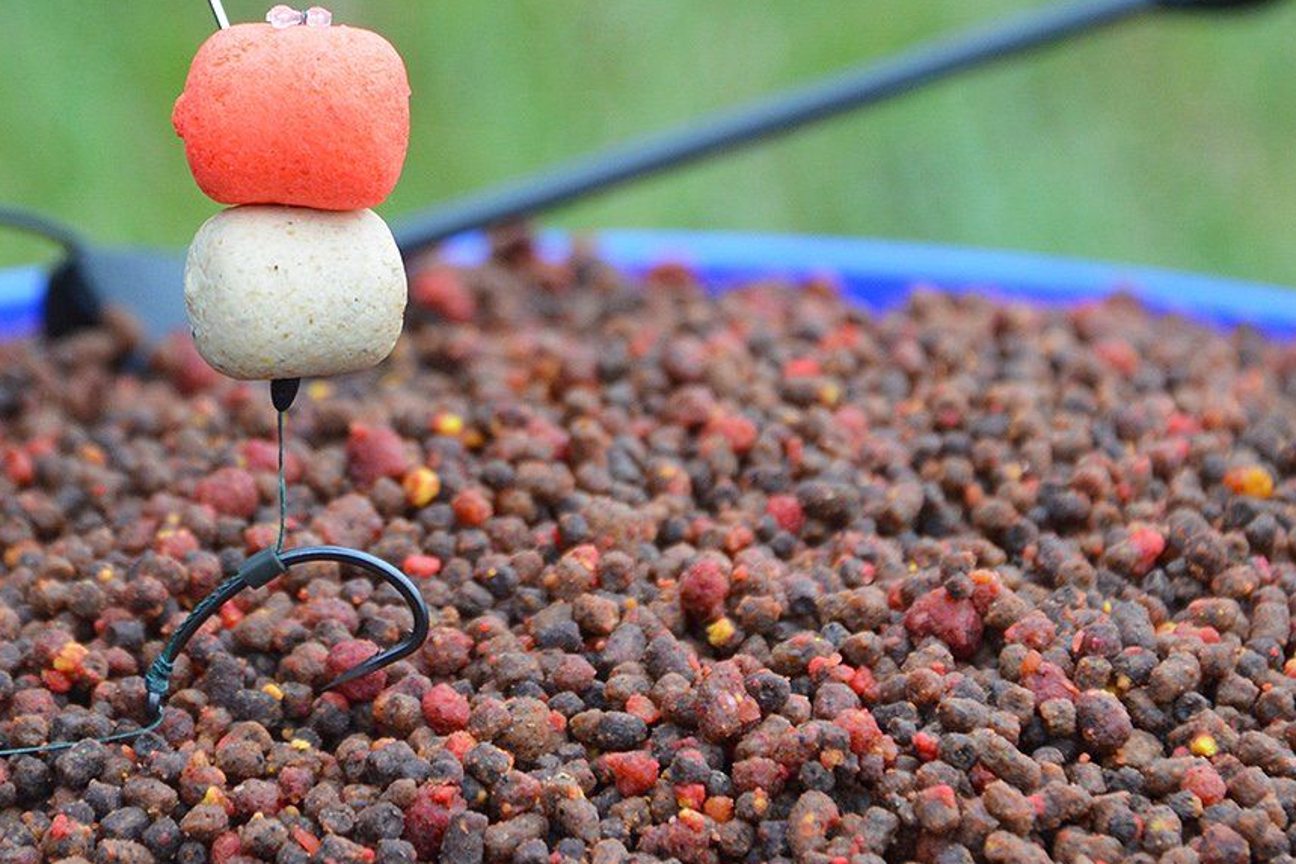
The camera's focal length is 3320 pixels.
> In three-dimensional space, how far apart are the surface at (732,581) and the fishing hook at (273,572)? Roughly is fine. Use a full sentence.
The surface at (732,581) and the fishing hook at (273,572) are 3 cm apart.
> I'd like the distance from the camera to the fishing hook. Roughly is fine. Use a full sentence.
Seen from the camera, the fishing hook lies at a depth of 23 cm.
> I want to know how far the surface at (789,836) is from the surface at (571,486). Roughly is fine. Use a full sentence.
From the surface at (789,836) to the surface at (571,486) it is 4 cm.
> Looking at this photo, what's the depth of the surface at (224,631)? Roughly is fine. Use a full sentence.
By my estimate, the surface at (224,631) is 24 cm from the camera.
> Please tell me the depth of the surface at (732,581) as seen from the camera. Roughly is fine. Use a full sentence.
The distance from the camera to the surface at (732,581) is 24 cm.
